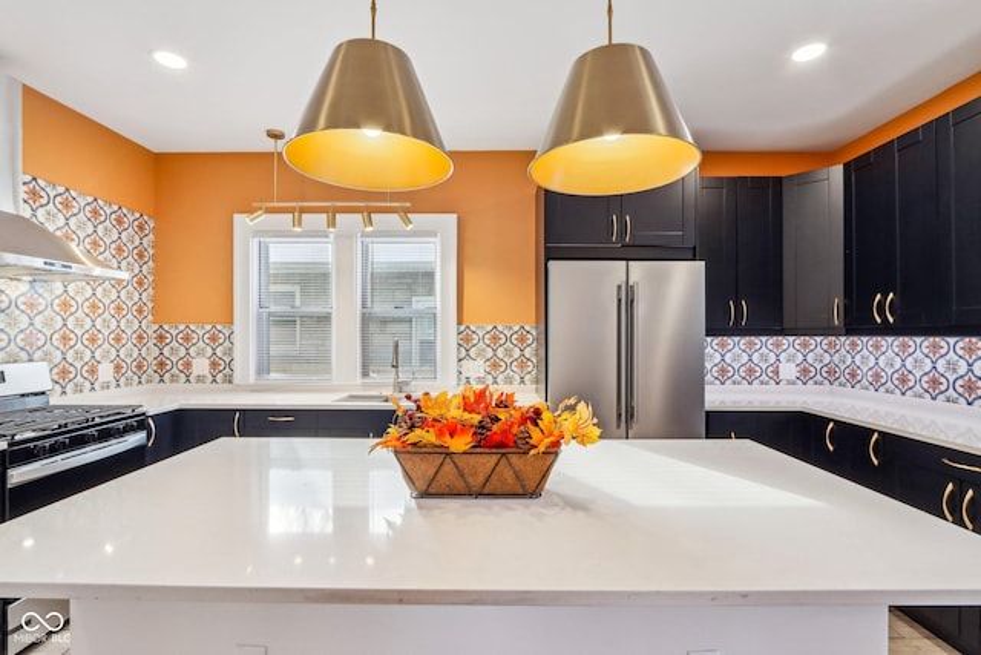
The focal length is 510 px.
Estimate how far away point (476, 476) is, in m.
1.176
